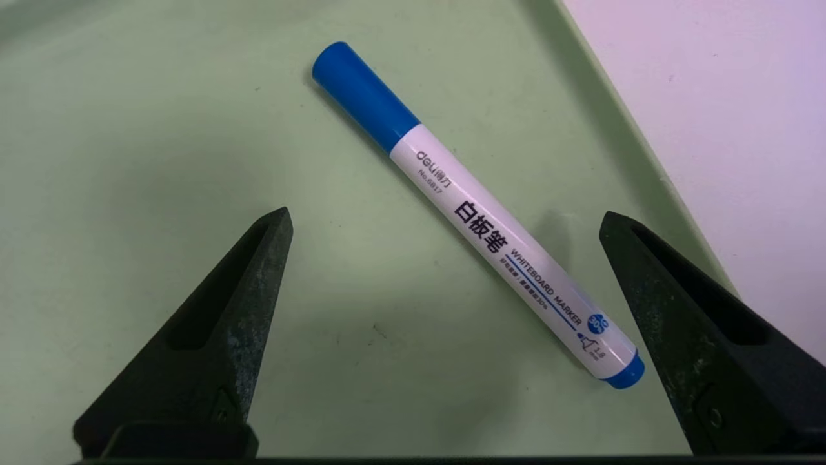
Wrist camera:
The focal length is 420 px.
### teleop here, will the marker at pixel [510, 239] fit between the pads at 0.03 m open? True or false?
true

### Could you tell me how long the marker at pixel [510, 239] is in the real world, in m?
0.145 m

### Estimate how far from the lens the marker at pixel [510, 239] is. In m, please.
0.130 m

